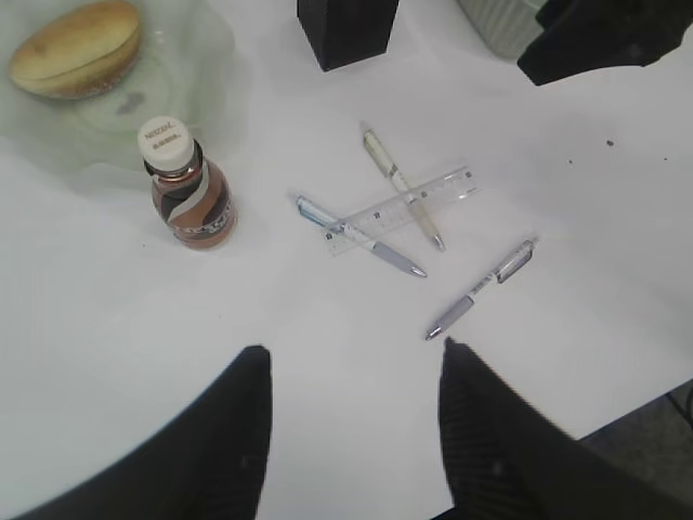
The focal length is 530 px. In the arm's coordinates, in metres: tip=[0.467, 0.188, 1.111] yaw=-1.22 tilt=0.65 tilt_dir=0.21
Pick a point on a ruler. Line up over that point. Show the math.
Ruler: pixel (453, 186)
Where the gripper would land: (306, 388)
Error right in the picture ≈ 0.137 m
Error up in the picture ≈ 0.191 m
Picture right, in the arm's axes = (cos(yaw), sin(yaw)) = (cos(-1.22), sin(-1.22)) = (0.344, -0.939)
Picture up, in the arm's axes = (-sin(yaw), cos(yaw)) = (0.939, 0.344)
Move = error right × picture right + error up × picture up = 0.137 × (0.344, -0.939) + 0.191 × (0.939, 0.344) = (0.226, -0.063) m
New position = tip + move = (0.467, 0.188) + (0.226, -0.063) = (0.693, 0.125) m
Length of the move = √(0.226² + (-0.063)²) = 0.235 m
Lined up before moving (within 0.02 m)? 0.235 ≥ 0.02, so no
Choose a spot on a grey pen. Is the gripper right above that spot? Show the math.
Grey pen: pixel (318, 216)
Where the gripper would land: (306, 388)
Error right in the picture ≈ 0.006 m
Error up in the picture ≈ 0.154 m
Picture right, in the arm's axes = (cos(yaw), sin(yaw)) = (cos(-1.22), sin(-1.22)) = (0.344, -0.939)
Picture up, in the arm's axes = (-sin(yaw), cos(yaw)) = (0.939, 0.344)
Move = error right × picture right + error up × picture up = 0.006 × (0.344, -0.939) + 0.154 × (0.939, 0.344) = (0.147, 0.047) m
New position = tip + move = (0.467, 0.188) + (0.147, 0.047) = (0.614, 0.235) m
Length of the move = √(0.147² + 0.047²) = 0.154 m
Lined up (within 0.02 m)? 0.154 ≥ 0.02, so no
